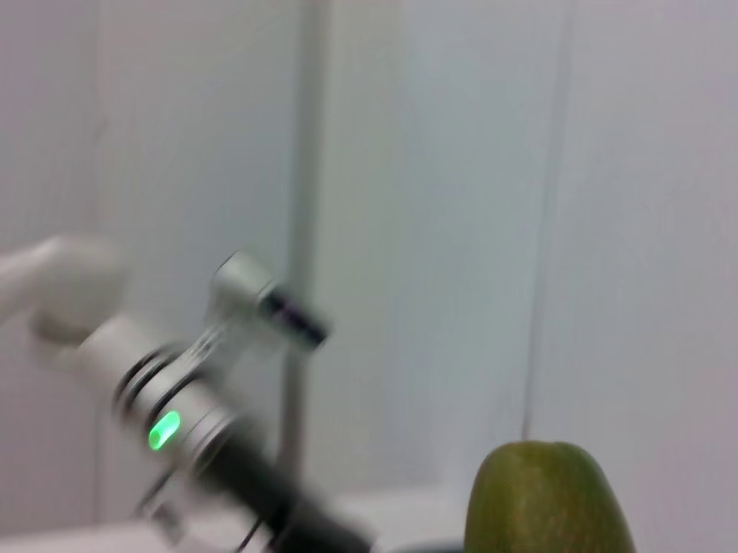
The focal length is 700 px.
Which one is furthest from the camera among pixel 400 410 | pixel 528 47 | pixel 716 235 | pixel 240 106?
pixel 240 106

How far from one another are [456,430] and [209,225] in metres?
0.76

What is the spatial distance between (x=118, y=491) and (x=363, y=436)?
0.65 meters

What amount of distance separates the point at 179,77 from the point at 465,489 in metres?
0.95

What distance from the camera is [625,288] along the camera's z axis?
0.58 m

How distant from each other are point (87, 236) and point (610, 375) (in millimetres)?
1104

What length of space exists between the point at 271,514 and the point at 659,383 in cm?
31.2

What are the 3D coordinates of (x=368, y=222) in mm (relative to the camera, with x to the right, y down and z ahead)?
(-13, -89, 1106)

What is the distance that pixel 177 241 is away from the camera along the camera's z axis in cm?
139.1

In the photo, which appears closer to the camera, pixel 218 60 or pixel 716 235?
pixel 716 235

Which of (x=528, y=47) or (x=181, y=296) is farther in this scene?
(x=181, y=296)

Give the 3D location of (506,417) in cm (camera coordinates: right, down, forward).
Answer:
(13.6, 14.5, 73.2)

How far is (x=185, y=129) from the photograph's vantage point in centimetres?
135.6

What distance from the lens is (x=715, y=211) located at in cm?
50.4

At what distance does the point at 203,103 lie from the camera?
53.12 inches

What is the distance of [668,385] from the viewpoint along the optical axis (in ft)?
1.78

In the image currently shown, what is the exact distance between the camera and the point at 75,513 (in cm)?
143.9

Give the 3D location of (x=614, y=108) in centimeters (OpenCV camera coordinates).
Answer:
(19.9, -14.3, 59.1)

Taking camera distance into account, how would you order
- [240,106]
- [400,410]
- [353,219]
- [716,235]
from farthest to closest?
1. [240,106]
2. [353,219]
3. [400,410]
4. [716,235]

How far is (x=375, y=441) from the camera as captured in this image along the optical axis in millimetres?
1070

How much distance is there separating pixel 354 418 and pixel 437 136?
51.3 centimetres

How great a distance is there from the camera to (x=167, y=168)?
1368mm
